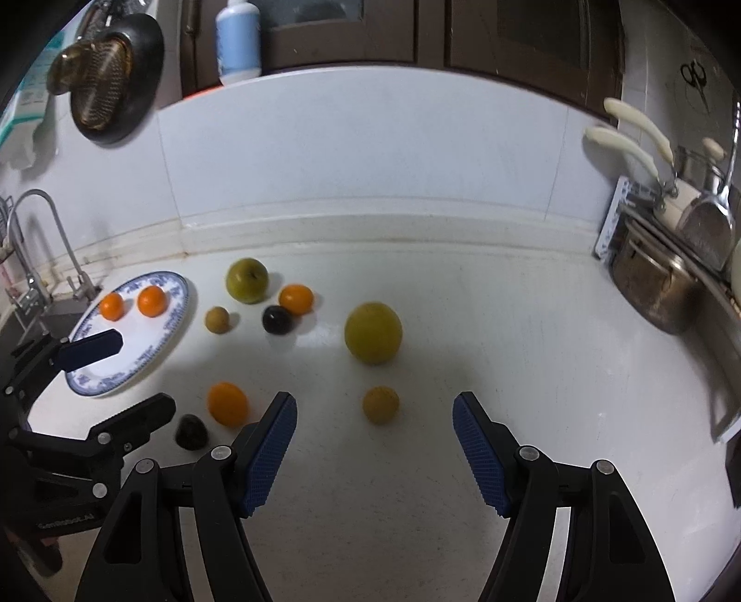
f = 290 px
Can I get the width of the small brownish-yellow fruit at (x=382, y=400)?
[A] 4.5 cm
[B] 2.5 cm

B

How far is the small orange fruit at (x=227, y=404) from me, looking through this camera?
[A] 30.4 cm
[B] 18.1 cm

B

Depth to the small brownish-yellow fruit at (x=382, y=400), please.
[A] 7.7 cm
[B] 19.3 cm
[C] 30.6 cm
[D] 12.2 cm

B

